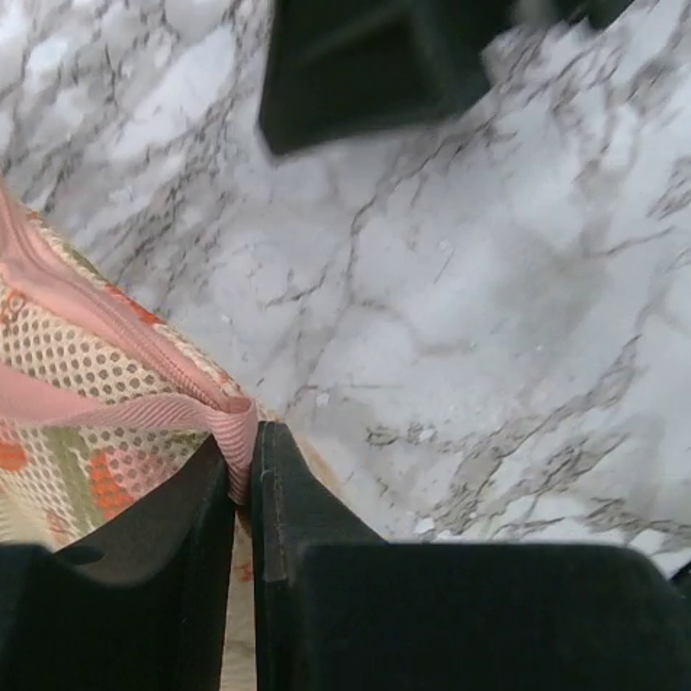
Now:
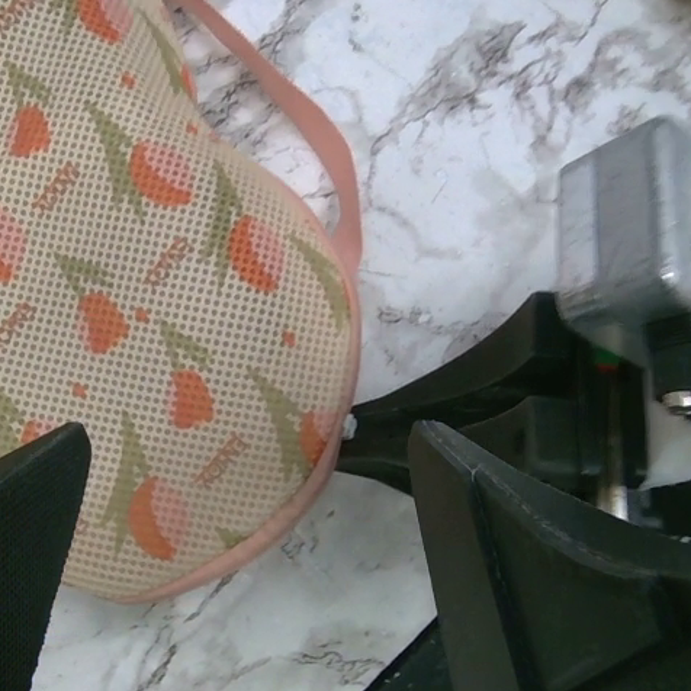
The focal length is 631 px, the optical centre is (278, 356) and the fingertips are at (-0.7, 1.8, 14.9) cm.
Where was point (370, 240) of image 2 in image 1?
[355, 344]
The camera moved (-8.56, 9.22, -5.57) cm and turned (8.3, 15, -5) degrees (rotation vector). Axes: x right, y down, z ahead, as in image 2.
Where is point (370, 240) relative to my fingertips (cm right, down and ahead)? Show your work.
In image 1: (355, 344)
Lens distortion: small
With the camera's turn undone = (355, 344) rotated by (-8.3, -15, 5) degrees = (185, 436)
Disparity in y = 436 - 240 = 196 px
Pixels from centre = 436 - 356 = 80 px
Depth = (focal length × move down - pixels from centre × move ahead) / disparity = (631 × 9.22 - 80 × (-5.57)) / 196 = (5817.82 - (-445.6)) / 196 = 6263.42 / 196 = 32.0 cm
Right of the camera = (x - centre x) × depth / focal length = (370 - 278) × 32.0 / 631 = 4.7 cm
Down from the camera = (y - centre y) × depth / focal length = (240 - 356) × 32.0 / 631 = -5.9 cm
Offset = (right, down, depth) - fingertips = (4.7, -5.9, 32.0) - (-0.7, 1.8, 14.9) = (5.4, -7.7, 17.1) cm
If I closed now, would that point be between the fingertips? no
